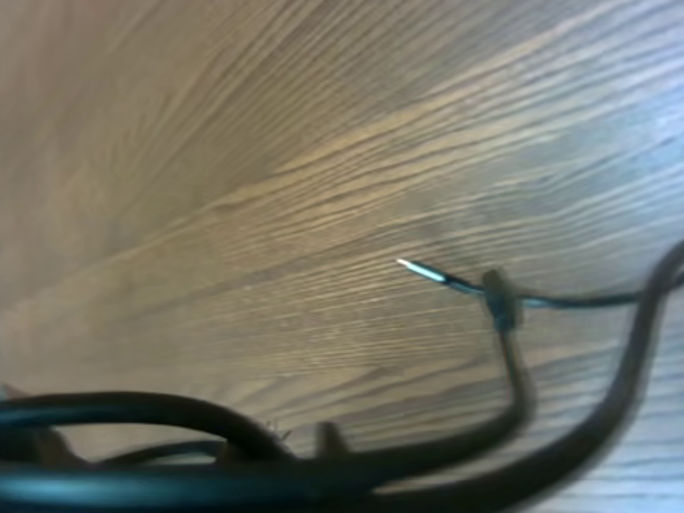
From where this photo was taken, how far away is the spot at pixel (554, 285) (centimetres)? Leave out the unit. 28.1
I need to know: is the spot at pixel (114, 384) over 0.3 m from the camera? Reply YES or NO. YES
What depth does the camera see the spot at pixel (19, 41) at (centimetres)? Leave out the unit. 69.2
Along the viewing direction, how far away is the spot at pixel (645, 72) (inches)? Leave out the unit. 9.8
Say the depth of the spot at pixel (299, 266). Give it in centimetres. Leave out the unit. 39.2
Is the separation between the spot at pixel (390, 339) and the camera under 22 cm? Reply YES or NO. NO
